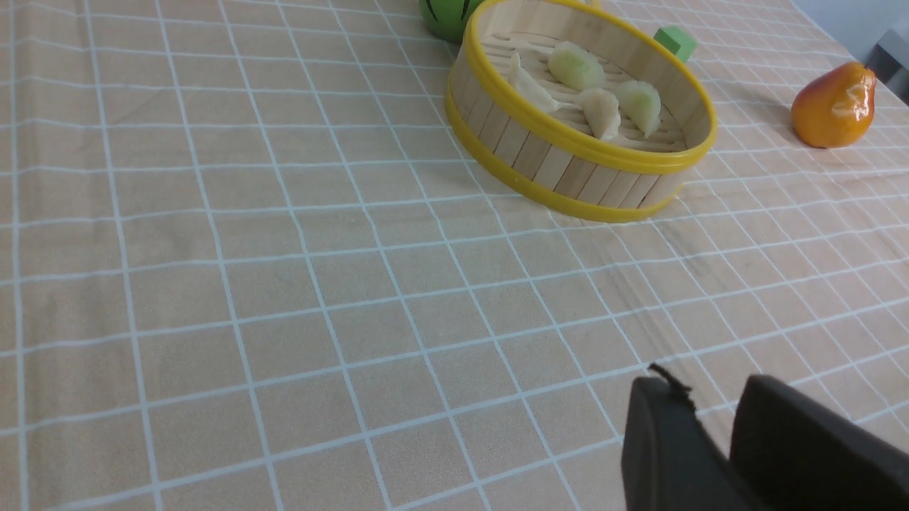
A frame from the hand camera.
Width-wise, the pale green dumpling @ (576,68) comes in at 3.8 centimetres.
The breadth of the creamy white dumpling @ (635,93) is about 3.1 centimetres.
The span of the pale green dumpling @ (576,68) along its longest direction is 5.7 centimetres.
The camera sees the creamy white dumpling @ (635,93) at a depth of 56.7 centimetres.
